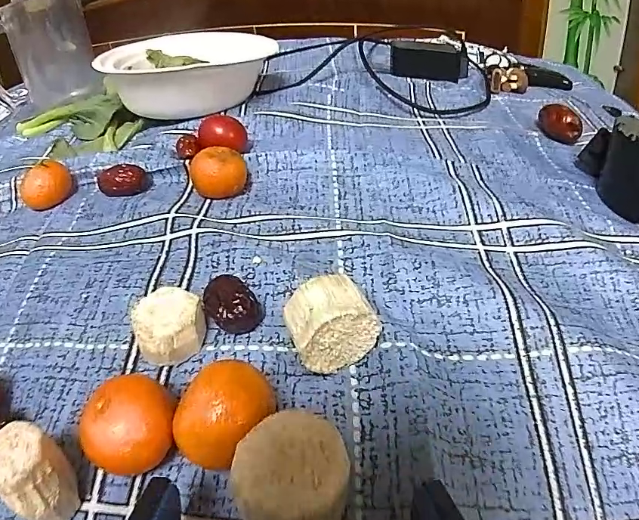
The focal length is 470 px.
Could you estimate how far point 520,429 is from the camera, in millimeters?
About 141 millimeters.

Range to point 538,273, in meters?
The depth is 0.202 meters.

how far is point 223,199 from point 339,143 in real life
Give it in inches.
It's about 3.6 inches.

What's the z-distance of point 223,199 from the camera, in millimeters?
Its depth is about 259 millimeters.

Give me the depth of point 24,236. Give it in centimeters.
Maybe 24.9 centimeters.

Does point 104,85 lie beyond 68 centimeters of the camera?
No

